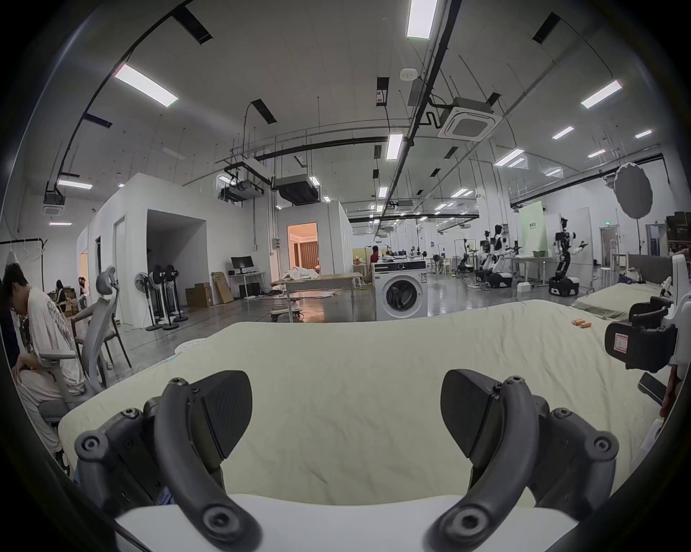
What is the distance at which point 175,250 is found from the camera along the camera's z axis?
467.0 cm

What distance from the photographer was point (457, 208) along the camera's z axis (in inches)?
309.50

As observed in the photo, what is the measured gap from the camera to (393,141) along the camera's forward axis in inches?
145.64

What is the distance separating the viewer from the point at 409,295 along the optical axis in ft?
7.521

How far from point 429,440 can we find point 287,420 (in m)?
0.287

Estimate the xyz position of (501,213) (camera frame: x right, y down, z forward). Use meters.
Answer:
(5.421, -2.207, 5.539)

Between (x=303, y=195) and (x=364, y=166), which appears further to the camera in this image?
(x=364, y=166)

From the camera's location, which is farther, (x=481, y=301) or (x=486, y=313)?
(x=481, y=301)

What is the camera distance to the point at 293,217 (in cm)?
710.8

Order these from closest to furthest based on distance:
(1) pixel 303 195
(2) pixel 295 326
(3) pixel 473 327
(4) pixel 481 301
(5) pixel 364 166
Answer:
1. (3) pixel 473 327
2. (2) pixel 295 326
3. (4) pixel 481 301
4. (1) pixel 303 195
5. (5) pixel 364 166

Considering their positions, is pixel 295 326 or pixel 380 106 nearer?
pixel 295 326

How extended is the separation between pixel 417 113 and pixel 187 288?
7064 millimetres

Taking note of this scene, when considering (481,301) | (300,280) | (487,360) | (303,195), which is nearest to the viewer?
(487,360)

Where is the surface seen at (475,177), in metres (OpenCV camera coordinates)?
(4.784, -3.642, 5.942)

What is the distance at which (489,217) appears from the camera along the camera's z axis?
5693 millimetres

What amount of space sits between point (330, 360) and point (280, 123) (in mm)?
6752

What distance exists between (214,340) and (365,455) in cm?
85.0

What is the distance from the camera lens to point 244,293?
562.7 cm

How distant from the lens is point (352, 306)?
238.8 cm

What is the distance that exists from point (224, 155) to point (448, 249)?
941.5cm

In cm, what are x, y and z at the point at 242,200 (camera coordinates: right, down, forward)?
(-357.4, -263.2, 618.3)

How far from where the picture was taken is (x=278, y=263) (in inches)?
278.18

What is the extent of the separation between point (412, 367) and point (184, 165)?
9415mm
